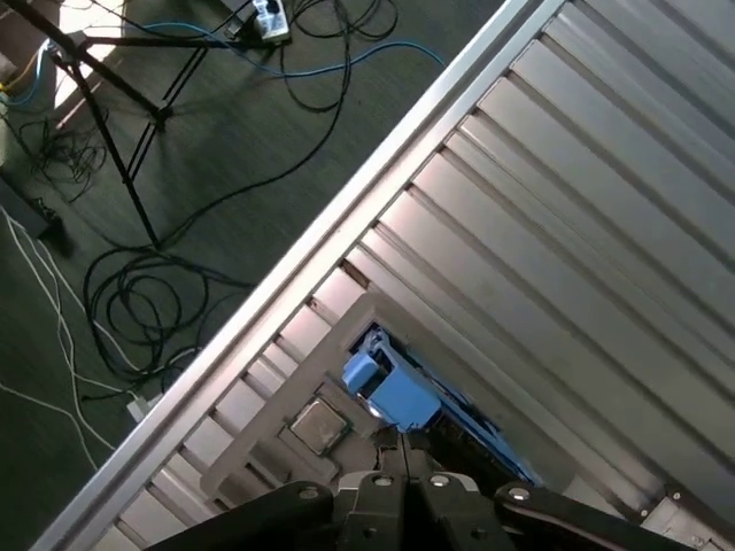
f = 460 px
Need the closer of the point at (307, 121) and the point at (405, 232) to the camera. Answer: the point at (405, 232)
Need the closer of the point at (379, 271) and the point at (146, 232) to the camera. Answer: the point at (379, 271)
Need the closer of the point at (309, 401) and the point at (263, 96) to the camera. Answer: the point at (309, 401)
